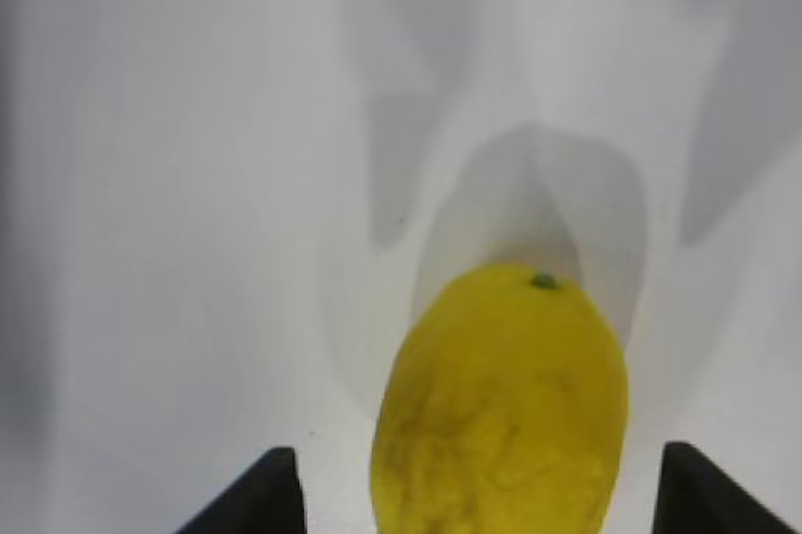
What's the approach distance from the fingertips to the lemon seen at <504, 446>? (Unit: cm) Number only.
0.8
